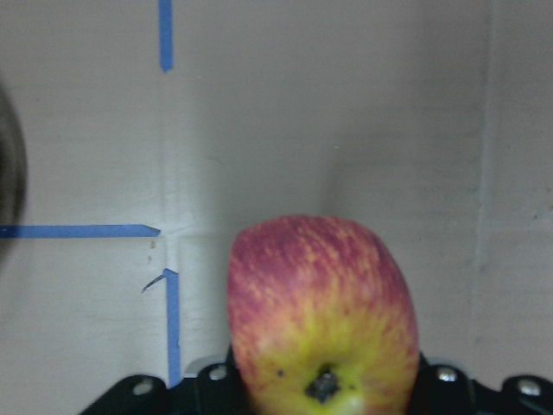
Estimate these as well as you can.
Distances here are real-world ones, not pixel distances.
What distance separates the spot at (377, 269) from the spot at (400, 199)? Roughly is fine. 173 millimeters or so.
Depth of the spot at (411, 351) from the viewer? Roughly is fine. Approximately 121 millimeters.
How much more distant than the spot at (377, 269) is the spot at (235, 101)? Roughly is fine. 158 millimeters.
